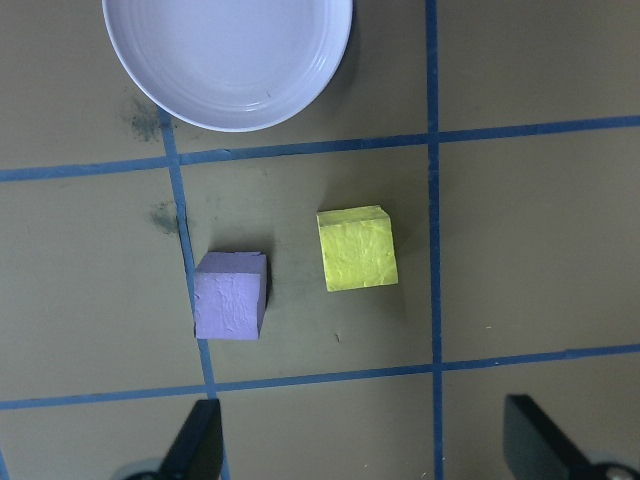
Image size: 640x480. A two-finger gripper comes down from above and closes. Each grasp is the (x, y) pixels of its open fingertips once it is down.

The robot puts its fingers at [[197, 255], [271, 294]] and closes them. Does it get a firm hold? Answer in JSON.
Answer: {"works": true}

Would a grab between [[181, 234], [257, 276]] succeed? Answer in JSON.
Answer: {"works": false, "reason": "finger_hits_object"}

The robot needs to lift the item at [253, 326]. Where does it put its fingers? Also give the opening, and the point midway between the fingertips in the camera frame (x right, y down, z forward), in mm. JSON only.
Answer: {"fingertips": [[190, 290], [273, 294]], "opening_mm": 76, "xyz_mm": [-87, 51, 428]}

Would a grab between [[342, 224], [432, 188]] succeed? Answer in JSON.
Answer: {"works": false, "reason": "finger_hits_object"}

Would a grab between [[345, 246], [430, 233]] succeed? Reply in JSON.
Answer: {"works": false, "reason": "finger_hits_object"}

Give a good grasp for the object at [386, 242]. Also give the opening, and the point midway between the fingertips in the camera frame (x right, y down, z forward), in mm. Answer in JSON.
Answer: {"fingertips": [[310, 251], [399, 239]], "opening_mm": 82, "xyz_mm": [26, 8, 422]}

